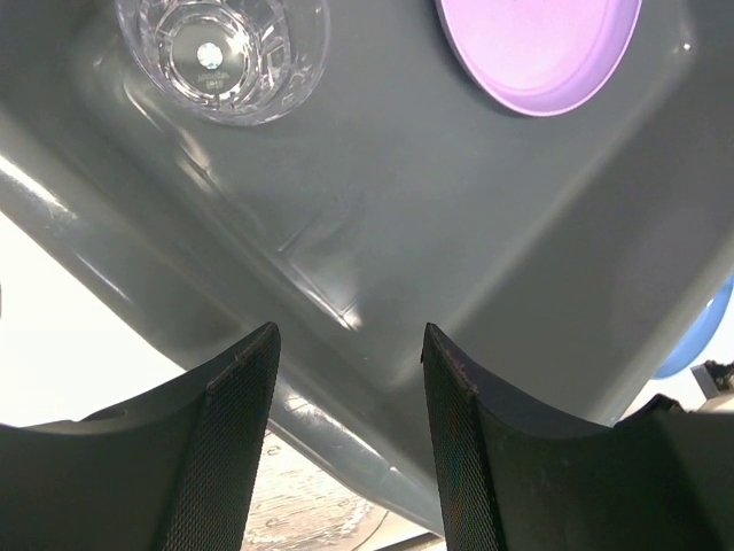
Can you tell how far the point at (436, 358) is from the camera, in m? About 0.115 m
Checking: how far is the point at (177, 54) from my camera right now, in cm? About 24.7 cm
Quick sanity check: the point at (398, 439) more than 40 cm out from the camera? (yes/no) No
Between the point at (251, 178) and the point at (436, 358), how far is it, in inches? About 8.2 in
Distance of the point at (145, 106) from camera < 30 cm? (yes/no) Yes
